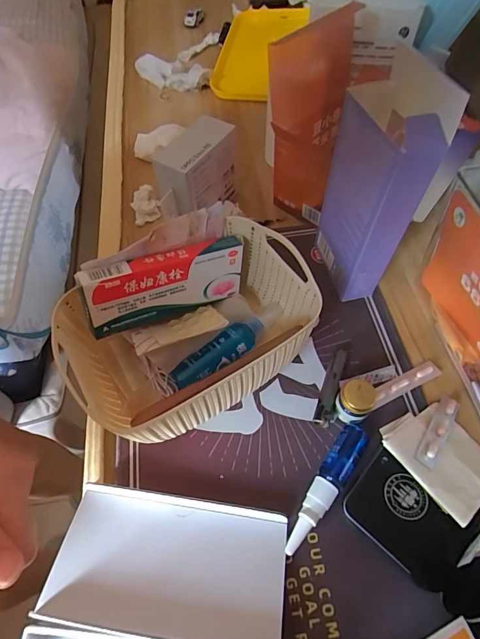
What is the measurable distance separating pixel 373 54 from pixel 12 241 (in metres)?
0.765

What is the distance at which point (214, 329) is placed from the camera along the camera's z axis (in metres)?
0.352

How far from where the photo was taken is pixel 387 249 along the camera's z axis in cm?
35.7

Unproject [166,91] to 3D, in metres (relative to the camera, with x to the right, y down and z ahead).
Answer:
(-0.129, -0.398, 0.646)

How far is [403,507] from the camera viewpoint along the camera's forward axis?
30.1cm

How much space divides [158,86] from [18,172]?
44.1 centimetres

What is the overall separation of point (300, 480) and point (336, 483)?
0.107 feet

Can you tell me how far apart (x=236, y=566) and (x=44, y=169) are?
0.868 metres

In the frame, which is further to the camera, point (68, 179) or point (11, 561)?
point (68, 179)

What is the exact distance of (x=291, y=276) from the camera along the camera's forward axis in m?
0.353

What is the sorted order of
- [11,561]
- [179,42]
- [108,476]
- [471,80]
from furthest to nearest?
[179,42] → [471,80] → [108,476] → [11,561]

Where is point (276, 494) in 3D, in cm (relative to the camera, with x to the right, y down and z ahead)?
(3.1, 15.0, 32.3)

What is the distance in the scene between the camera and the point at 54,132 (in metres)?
0.882

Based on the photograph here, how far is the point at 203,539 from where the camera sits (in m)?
0.303

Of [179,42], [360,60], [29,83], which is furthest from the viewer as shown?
[29,83]

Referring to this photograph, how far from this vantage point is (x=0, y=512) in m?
0.181

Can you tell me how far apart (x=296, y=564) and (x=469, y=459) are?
0.563ft

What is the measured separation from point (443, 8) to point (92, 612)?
2.241ft

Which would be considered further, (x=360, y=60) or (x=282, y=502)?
(x=360, y=60)

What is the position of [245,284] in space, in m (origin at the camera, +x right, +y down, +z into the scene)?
(0.007, -0.040, 0.427)

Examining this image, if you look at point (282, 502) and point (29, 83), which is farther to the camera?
point (29, 83)

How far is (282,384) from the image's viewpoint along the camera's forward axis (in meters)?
0.377

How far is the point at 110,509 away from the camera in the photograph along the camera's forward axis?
31.8cm
